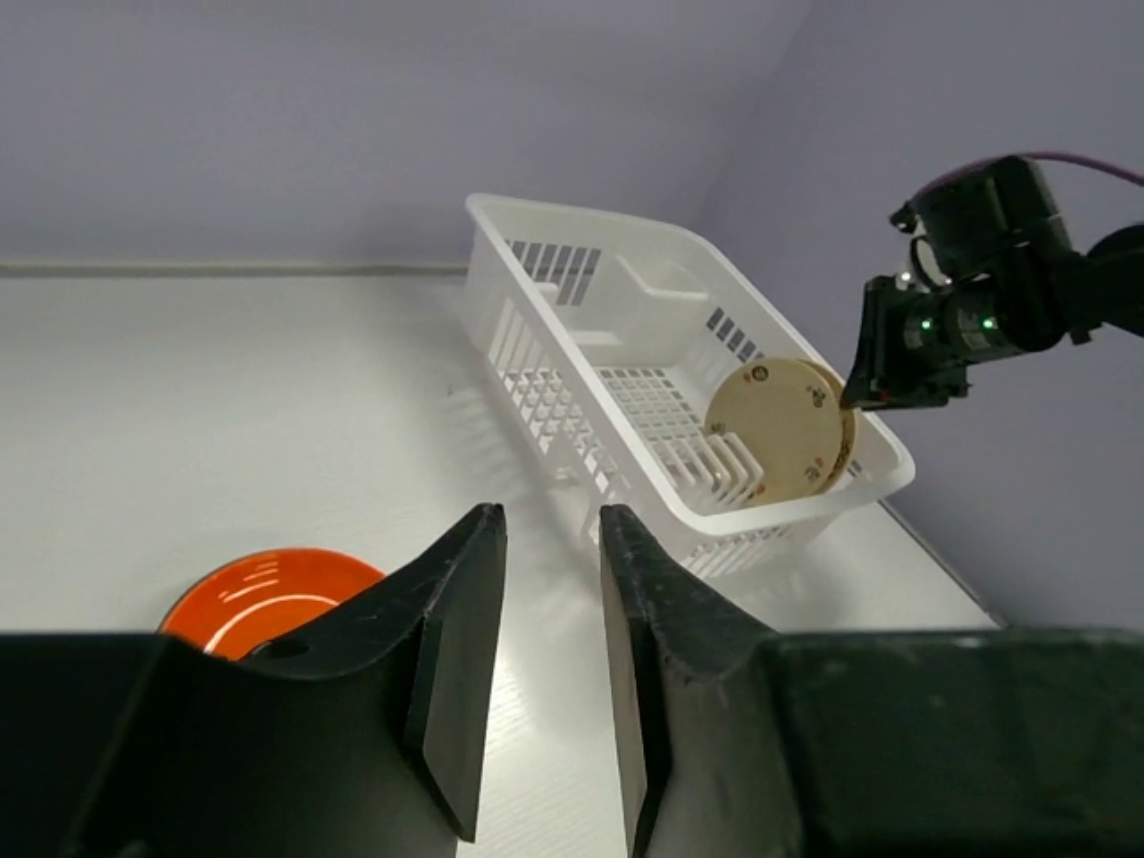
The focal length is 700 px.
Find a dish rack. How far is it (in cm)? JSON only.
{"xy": [610, 322], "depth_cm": 83.2}
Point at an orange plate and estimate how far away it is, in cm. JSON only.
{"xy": [263, 594], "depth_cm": 44.3}
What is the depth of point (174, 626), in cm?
39.6
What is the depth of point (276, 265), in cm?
77.3
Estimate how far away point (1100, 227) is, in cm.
70.2
